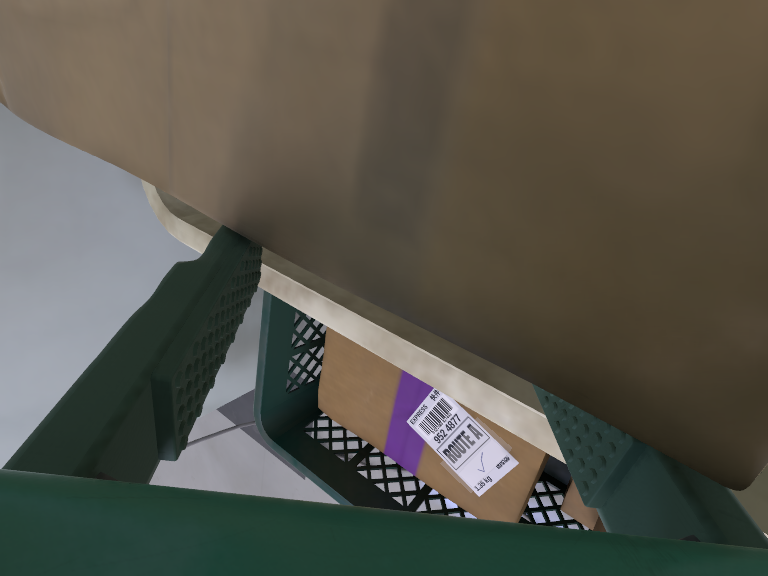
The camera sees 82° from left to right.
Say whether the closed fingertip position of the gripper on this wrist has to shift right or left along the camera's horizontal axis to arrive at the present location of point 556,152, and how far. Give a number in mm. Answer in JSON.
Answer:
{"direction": "right", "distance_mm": 23}

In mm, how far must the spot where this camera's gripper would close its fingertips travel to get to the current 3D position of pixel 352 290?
51

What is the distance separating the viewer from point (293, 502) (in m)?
0.05

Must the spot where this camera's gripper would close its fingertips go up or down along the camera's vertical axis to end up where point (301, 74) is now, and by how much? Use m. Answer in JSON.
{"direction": "up", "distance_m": 0.036}

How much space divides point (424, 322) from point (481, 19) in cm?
5.2

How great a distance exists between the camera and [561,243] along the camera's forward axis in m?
0.07

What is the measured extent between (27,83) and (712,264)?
0.745 ft

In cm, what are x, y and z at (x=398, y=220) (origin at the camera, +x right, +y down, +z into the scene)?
(0.3, -1.3, 8.4)

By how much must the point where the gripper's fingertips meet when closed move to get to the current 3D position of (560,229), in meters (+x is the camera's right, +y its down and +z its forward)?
(0.025, -0.002, -0.078)

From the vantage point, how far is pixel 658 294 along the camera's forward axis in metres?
0.06

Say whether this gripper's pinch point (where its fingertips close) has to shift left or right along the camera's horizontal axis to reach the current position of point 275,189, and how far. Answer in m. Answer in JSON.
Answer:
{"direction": "left", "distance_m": 0.028}

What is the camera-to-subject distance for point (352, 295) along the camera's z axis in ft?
0.94

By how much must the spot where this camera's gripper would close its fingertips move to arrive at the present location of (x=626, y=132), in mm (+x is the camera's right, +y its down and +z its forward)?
(30, -14, -86)

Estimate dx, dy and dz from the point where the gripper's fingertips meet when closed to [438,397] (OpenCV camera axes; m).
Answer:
(0.051, 0.114, 0.284)

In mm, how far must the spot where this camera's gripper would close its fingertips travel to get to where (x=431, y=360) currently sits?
110

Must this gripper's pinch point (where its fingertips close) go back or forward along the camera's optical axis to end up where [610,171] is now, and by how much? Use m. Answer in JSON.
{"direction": "back", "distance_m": 0.084}

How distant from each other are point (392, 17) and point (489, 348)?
6.0 cm

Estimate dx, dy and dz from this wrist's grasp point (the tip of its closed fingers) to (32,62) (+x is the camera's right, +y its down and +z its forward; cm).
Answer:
(-13.4, -7.7, 1.8)

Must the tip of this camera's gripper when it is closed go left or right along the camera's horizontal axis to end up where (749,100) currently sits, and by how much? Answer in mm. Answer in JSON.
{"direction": "right", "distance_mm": 41}

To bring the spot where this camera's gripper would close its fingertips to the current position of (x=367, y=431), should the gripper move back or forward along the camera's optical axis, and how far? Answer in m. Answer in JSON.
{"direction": "forward", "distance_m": 0.357}
